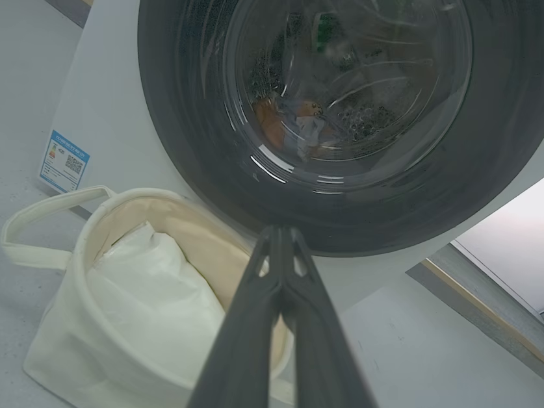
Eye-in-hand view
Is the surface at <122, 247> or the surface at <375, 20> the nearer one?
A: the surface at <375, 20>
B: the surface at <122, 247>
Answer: A: the surface at <375, 20>
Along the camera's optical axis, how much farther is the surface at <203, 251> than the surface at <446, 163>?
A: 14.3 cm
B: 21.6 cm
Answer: A: 14.3 cm
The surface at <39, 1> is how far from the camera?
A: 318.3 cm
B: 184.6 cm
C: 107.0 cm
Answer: C: 107.0 cm
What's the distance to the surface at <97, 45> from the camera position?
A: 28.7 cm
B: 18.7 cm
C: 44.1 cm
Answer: C: 44.1 cm
